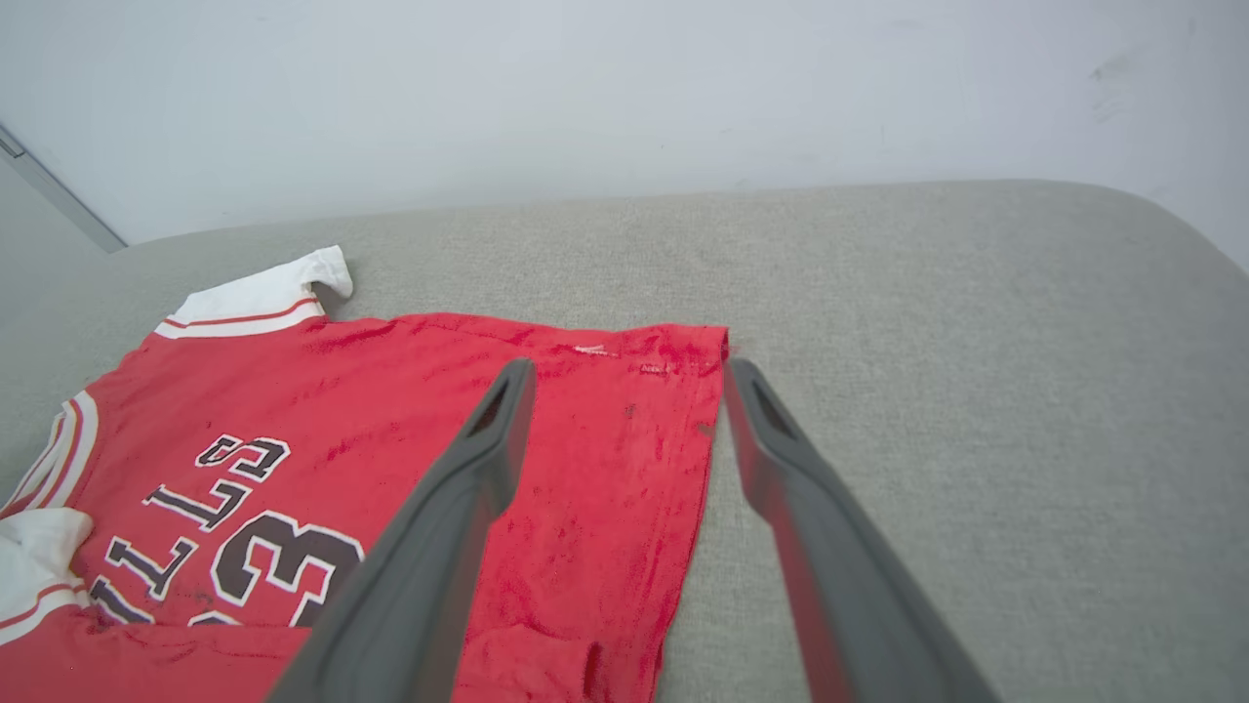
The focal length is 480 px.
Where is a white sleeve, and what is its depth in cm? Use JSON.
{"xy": [266, 301], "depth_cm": 34.7}
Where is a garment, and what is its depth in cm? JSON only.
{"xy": [222, 476], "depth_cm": 25.8}
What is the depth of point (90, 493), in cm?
26.6
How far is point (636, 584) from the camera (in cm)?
19.0
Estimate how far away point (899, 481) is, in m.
0.206
